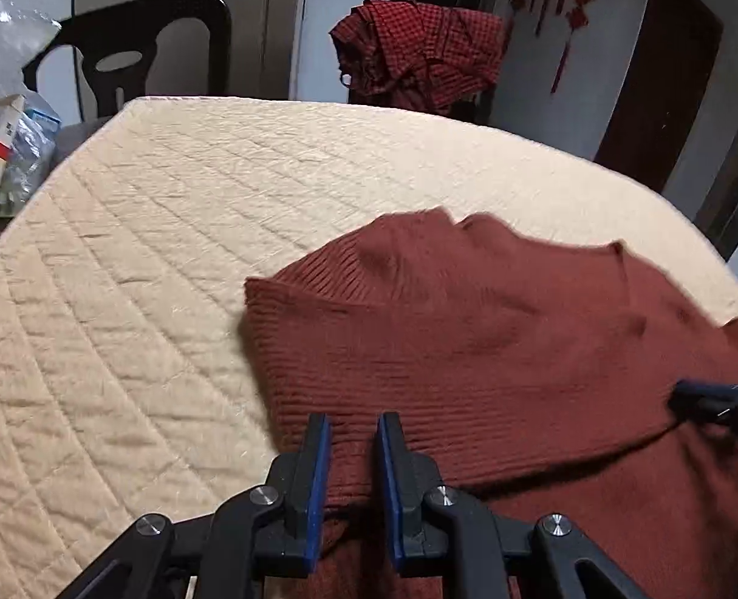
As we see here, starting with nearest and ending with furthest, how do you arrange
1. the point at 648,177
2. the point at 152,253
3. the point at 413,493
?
the point at 413,493
the point at 152,253
the point at 648,177

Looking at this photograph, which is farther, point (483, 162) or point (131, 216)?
point (483, 162)

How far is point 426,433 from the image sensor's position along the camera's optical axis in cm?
12.7

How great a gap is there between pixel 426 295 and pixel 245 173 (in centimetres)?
17.9

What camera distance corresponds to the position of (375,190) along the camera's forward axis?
276mm

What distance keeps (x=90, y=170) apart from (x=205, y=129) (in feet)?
0.414

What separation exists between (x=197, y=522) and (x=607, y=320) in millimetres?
232

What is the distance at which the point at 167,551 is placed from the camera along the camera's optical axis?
55mm

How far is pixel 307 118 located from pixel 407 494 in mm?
400

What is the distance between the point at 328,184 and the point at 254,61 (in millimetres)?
754

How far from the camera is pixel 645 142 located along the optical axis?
1976 millimetres

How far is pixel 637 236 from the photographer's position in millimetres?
342

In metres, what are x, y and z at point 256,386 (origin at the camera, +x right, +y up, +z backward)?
(-0.046, -0.035, -0.144)

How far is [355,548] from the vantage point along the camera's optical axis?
9.8 centimetres

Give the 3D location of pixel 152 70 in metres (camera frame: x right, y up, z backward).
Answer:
(-0.365, 0.409, -0.480)

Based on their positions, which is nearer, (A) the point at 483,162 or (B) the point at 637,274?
(B) the point at 637,274

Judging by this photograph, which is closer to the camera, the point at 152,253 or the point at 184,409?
the point at 184,409

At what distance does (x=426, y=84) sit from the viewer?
89.0cm

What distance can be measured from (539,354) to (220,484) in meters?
0.149

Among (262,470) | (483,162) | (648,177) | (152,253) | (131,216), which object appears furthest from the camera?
(648,177)

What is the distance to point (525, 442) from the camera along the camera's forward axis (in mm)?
129

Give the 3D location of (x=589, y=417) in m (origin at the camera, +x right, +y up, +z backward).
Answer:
(0.101, -0.052, -0.143)

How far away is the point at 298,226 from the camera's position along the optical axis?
0.744 feet
